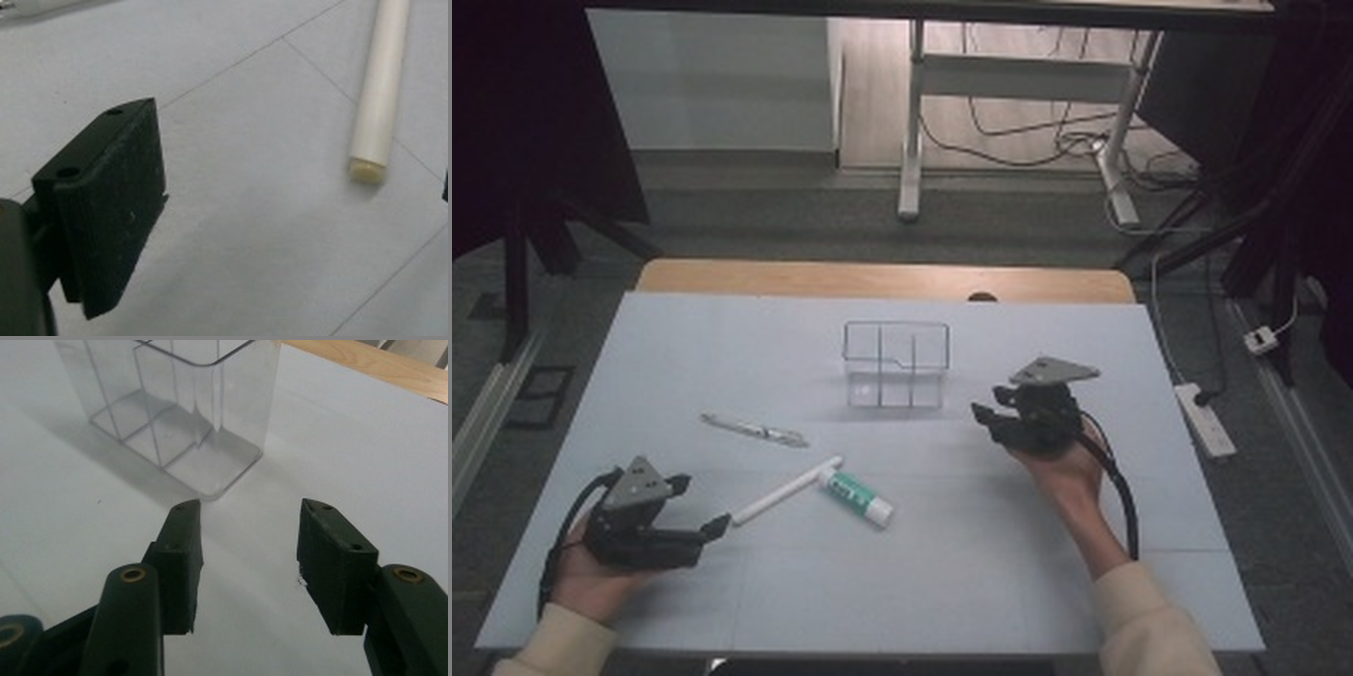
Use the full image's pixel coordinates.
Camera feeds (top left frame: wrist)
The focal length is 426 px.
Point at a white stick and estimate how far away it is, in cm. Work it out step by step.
Position in the image: (382, 59)
Endpoints: (367, 55), (402, 61)
Apparent span = √((402 − 367)² + (61 − 55)²) = 36 px
Real span ≈ 1.3 cm
Distance from the camera = focal length × real span / apparent span = 426 × 1.3 / 36 = 15.4 cm
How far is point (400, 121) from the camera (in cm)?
15.0
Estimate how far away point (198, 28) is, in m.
0.168
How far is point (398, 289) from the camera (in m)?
0.122
